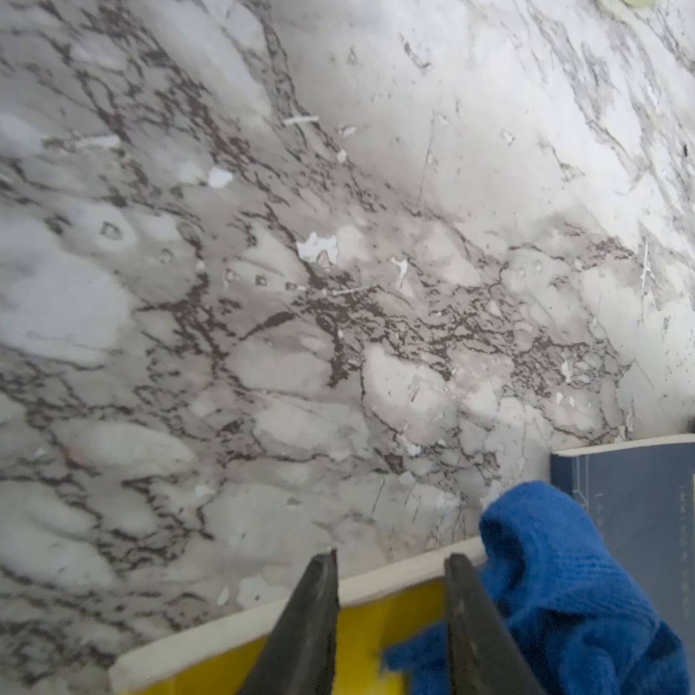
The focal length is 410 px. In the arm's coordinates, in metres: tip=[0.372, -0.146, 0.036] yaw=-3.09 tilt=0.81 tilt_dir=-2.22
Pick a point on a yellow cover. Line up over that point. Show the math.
Yellow cover: pixel (380, 636)
Going straight down, the gripper lands at: (337, 543)
Gap right in the picture ≈ 0.001 m
Gap up in the picture ≈ -0.014 m
Picture right, in the arm's axes = (cos(yaw), sin(yaw)) = (cos(-3.09), sin(-3.09)) = (-0.999, -0.052)
Picture up, in the arm's axes = (-sin(yaw), cos(yaw)) = (0.052, -0.999)
Move = gap right × picture right + gap up × picture up = 0.001 × (-0.999, -0.052) + (-0.014) × (0.052, -0.999) = (-0.002, 0.014) m
Goal = tip + move = (0.372, -0.146) + (-0.002, 0.014) = (0.370, -0.132) m
Length of the move = √((-0.002)² + 0.014²) = 0.014 m
Already lined up (within 0.02 m)? 0.014 < 0.02, so yes
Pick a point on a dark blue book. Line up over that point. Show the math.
Dark blue book: pixel (659, 522)
Going straight down, the gripper lands at: (337, 543)
Gap right in the picture ≈ 0.149 m
Gap up in the picture ≈ -0.015 m (measured in the arm's xy plane; from this camera angle, the point appears above the landing spot)
Picture right, in the arm's axes = (cos(yaw), sin(yaw)) = (cos(-3.09), sin(-3.09)) = (-0.999, -0.052)
Picture up, in the arm's axes = (-sin(yaw), cos(yaw)) = (0.052, -0.999)
Move = gap right × picture right + gap up × picture up = 0.149 × (-0.999, -0.052) + (-0.015) × (0.052, -0.999) = (-0.150, 0.007) m
Goal = tip + move = (0.372, -0.146) + (-0.150, 0.007) = (0.222, -0.139) m
Length of the move = √((-0.150)² + 0.007²) = 0.150 m
Already lined up (within 0.02 m)? 0.150 ≥ 0.02, so no
